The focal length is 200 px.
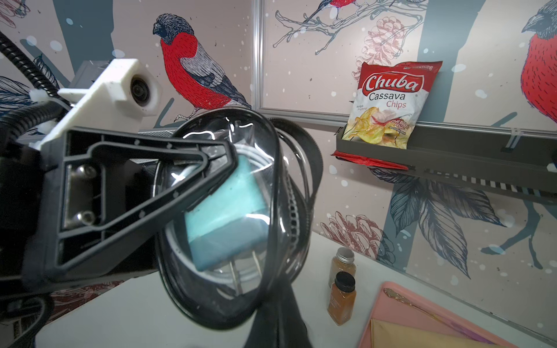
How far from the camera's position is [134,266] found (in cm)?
10.6

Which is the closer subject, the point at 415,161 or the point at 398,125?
the point at 415,161

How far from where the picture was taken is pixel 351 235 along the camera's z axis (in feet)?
2.381

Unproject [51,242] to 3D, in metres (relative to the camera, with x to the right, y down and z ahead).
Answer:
(-0.088, 0.026, 0.076)

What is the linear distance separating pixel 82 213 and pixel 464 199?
0.725 m

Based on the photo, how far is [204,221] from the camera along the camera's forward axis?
96 millimetres

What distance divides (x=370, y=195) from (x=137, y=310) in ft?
2.355

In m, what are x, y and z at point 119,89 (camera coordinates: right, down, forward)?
(-0.107, -0.053, 0.133)

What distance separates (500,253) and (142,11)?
1.065 meters

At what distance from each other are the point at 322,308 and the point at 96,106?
1.843 feet

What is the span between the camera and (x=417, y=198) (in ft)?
1.908

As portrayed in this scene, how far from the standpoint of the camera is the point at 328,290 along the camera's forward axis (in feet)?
1.757

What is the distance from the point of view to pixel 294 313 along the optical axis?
6.9 centimetres

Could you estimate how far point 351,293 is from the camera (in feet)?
1.404

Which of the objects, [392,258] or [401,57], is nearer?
[401,57]

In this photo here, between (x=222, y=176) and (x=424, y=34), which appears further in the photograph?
(x=424, y=34)

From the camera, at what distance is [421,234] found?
592mm

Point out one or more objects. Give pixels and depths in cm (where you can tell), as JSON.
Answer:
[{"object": "teal cube charger", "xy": [222, 217], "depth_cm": 9.6}, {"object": "white cable", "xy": [254, 154]}]
